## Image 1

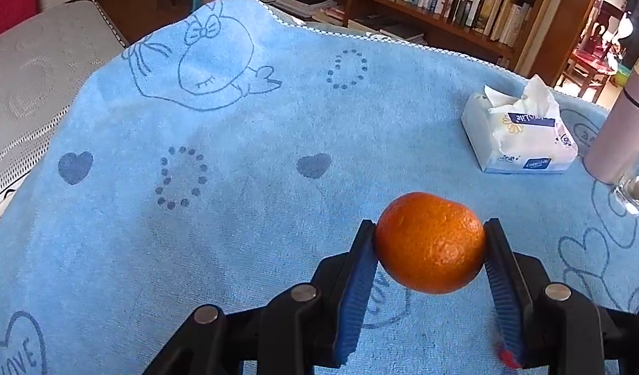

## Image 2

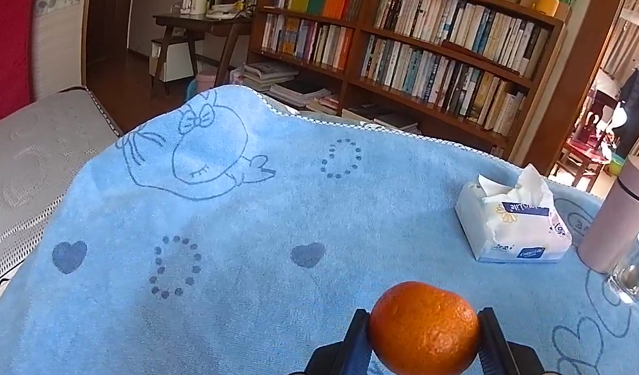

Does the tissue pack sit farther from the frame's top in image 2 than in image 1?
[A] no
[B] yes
[B]
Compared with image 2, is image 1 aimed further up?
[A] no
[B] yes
[A]
